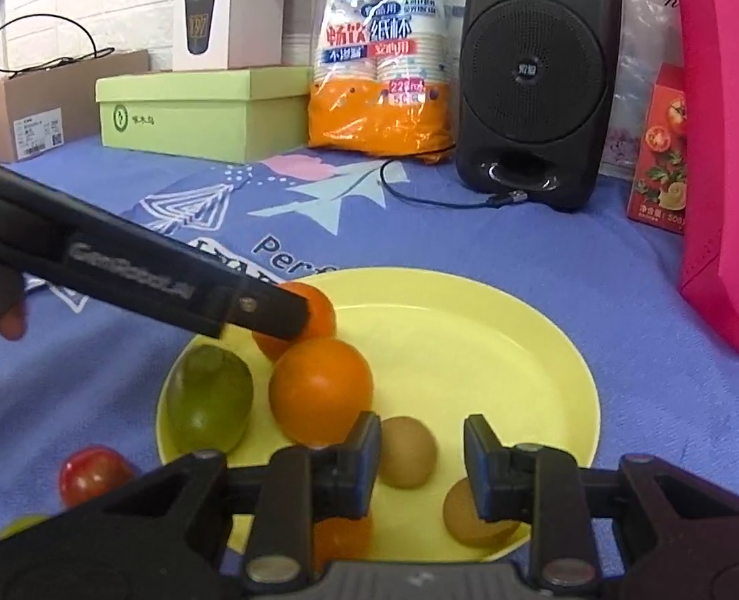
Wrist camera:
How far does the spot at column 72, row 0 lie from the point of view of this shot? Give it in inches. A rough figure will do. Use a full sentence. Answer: The camera is separated from the spot at column 72, row 0 by 29 in.
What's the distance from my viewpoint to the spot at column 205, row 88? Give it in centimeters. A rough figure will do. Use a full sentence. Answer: The distance between the lens and the spot at column 205, row 88 is 46 cm.
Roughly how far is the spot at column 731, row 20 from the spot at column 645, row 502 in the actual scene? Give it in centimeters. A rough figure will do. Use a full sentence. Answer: Taking depth into account, the spot at column 731, row 20 and the spot at column 645, row 502 are 31 cm apart.
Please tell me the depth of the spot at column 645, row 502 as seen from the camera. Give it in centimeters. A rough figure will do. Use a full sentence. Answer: Looking through the camera, the spot at column 645, row 502 is about 7 cm away.
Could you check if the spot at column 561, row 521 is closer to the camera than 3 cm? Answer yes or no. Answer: No
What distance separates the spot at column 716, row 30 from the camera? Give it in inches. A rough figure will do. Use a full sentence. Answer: Looking through the camera, the spot at column 716, row 30 is about 9 in away.
